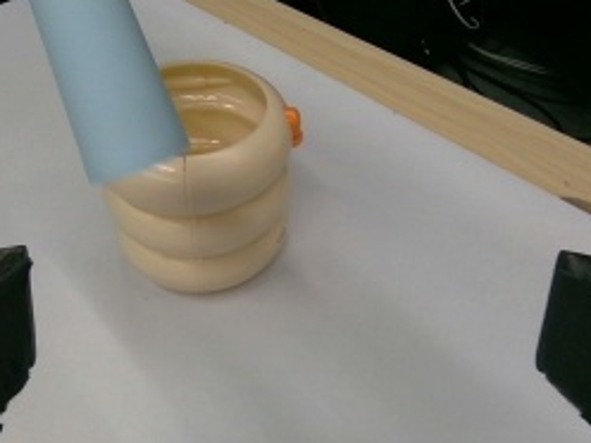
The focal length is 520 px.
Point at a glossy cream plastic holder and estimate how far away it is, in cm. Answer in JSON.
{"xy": [201, 208], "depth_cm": 24.4}
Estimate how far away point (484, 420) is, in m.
0.249
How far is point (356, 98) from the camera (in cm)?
41.6
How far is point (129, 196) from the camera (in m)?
0.246
